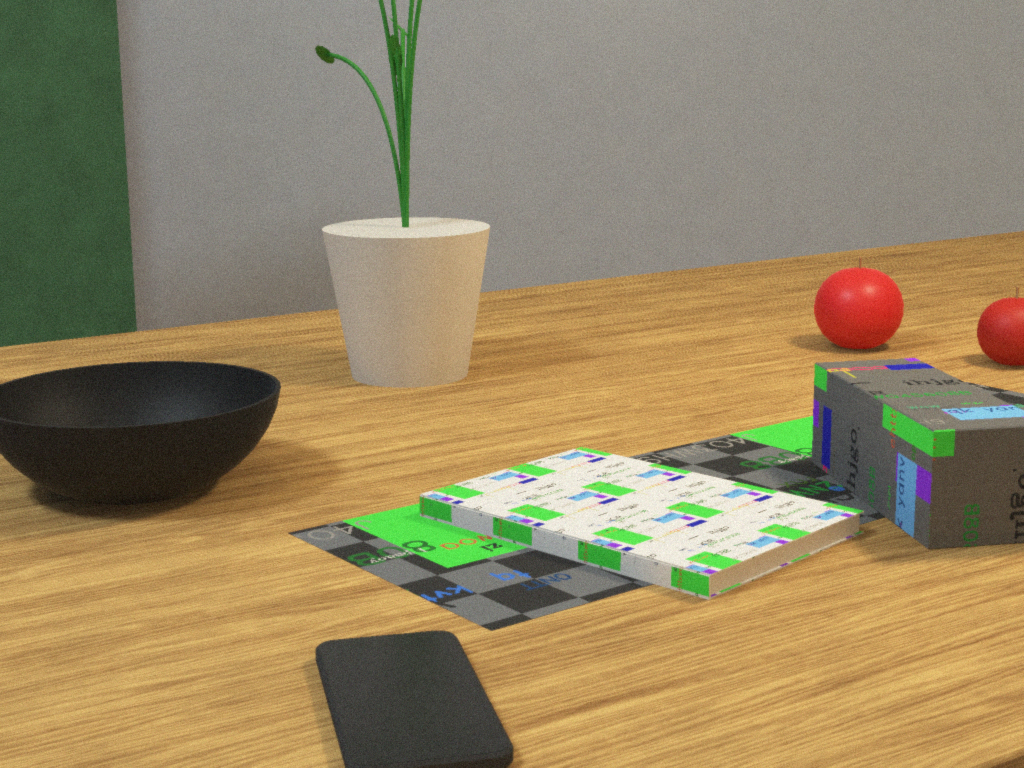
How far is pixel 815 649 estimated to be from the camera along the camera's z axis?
0.790 meters

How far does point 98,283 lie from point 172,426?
5.165ft

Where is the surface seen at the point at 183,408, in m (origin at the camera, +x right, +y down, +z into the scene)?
(-0.236, 0.018, 1.155)

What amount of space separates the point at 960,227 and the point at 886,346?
2506 mm

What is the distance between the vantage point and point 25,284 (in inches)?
95.53

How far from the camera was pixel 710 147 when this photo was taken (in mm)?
3836

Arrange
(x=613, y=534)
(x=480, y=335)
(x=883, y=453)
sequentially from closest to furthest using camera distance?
(x=613, y=534), (x=883, y=453), (x=480, y=335)

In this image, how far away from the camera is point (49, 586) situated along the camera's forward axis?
89.0 centimetres

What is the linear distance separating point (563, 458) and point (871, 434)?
206 mm

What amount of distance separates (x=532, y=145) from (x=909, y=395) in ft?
9.463

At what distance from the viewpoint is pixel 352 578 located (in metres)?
0.898

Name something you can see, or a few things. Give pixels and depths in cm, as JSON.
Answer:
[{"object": "book", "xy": [644, 519], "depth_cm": 95.2}, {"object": "box", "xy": [922, 450], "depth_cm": 93.6}]

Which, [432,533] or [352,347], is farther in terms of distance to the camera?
[352,347]

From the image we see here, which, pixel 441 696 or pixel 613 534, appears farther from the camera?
pixel 613 534

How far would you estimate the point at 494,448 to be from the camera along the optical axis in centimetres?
117.0

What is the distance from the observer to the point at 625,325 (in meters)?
1.639

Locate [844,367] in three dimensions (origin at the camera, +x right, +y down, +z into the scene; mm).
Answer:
(225, -11, 1089)

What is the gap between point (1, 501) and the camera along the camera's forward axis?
1051 millimetres
